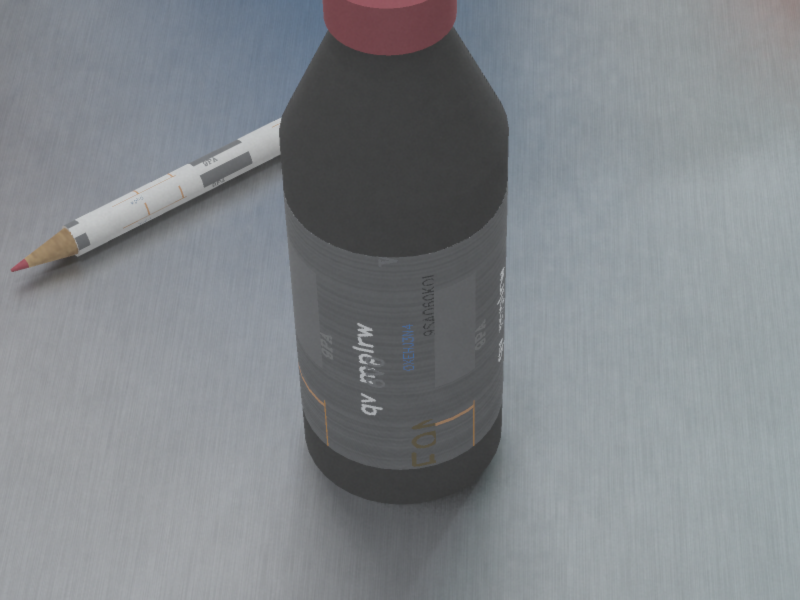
What's the difference between how far the pen at (158, 196) is and how far the bottle at (397, 251) is from the camera? In mm, please.
141
What's the difference between how far the point at (19, 493) is and how far the point at (464, 231) is from the camera? In mm, please.
73
Give me the direct distance from the point at (648, 483) to the bottle at (397, 251). In mm, please.
116
how far between the point at (168, 175) and the pen at (158, 196)
In mm, please.
9
